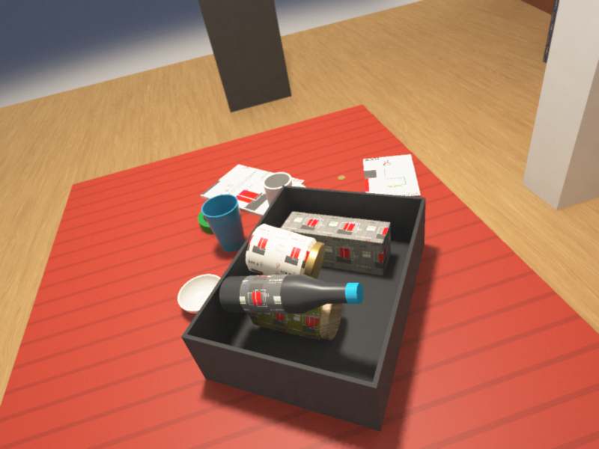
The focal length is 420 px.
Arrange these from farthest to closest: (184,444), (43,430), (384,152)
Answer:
(384,152)
(43,430)
(184,444)

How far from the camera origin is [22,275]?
7.421 ft

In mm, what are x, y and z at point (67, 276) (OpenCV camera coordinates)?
(-546, 122, 983)

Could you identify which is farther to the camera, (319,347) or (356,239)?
(356,239)

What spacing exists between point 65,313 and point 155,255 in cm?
21.9

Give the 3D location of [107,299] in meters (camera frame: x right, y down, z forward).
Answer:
(-0.412, 0.162, 0.900)

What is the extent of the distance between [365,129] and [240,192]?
448 millimetres

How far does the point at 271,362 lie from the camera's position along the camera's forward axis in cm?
58.1

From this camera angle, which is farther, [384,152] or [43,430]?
[384,152]

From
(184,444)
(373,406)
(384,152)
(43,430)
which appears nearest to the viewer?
(373,406)

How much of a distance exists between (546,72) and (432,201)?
123.8cm

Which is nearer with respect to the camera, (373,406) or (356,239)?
(373,406)

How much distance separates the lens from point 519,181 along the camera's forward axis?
216.7 centimetres

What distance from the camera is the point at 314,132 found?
4.355 feet

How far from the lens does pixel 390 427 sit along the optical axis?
0.599 m

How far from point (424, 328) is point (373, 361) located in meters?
0.111

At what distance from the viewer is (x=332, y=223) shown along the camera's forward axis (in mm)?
838

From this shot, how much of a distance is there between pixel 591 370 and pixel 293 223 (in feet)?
1.791

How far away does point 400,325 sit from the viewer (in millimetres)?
662

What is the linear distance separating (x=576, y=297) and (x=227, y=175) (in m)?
1.374

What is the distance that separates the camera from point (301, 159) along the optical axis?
1.217 meters

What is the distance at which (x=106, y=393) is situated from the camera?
72.1 cm

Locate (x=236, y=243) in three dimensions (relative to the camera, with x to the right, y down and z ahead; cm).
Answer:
(-14.0, 4.3, 93.9)
